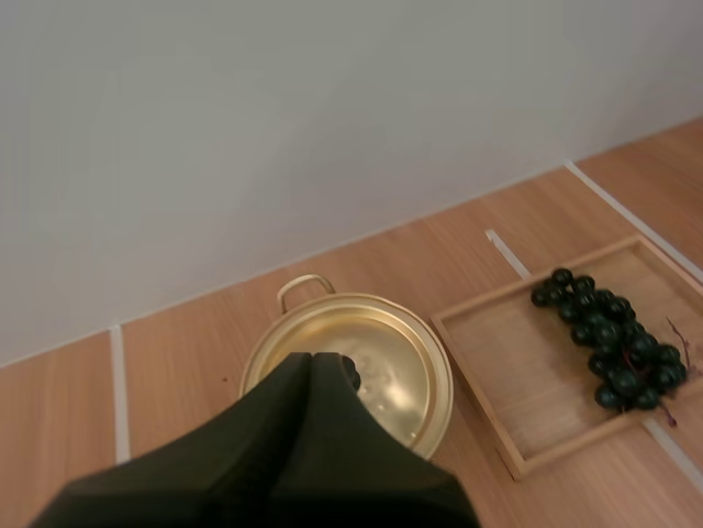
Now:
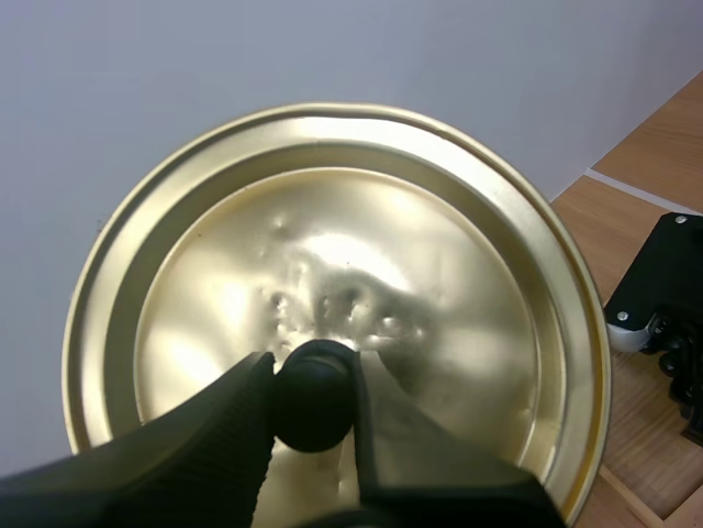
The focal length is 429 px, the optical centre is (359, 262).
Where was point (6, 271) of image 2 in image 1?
out of view
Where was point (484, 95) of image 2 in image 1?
[515, 24]
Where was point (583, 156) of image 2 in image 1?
[572, 147]
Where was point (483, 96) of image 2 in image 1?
[514, 25]
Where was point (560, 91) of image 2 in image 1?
[581, 64]
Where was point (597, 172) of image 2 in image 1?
[577, 167]
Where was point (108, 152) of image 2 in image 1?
out of view
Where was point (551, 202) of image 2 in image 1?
[527, 179]
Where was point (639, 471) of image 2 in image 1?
[519, 419]
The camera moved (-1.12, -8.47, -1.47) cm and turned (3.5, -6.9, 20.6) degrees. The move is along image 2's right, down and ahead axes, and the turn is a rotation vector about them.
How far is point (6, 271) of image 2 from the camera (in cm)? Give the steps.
Match in image 1: out of view, so can't triangulate
Depth by eye ≈ 26.7 cm
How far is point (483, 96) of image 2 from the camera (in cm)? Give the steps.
Match in image 1: (514, 25)
Lens distortion: small
With the camera's turn undone = (514, 25) rotated by (-3.5, 6.9, -20.6) degrees = (476, 1)
Disparity in y = 1 − 96 = -95 px
Pixels from centre = 1 − 262 = -261 px
Depth = (focal length × move down − pixels from centre × move ahead) / disparity = (429 × (-8.47) − (-261) × (-1.47)) / (-95) = (-3633.63 − 383.67) / (-95) = -4017.3 / (-95) = 42.3 cm
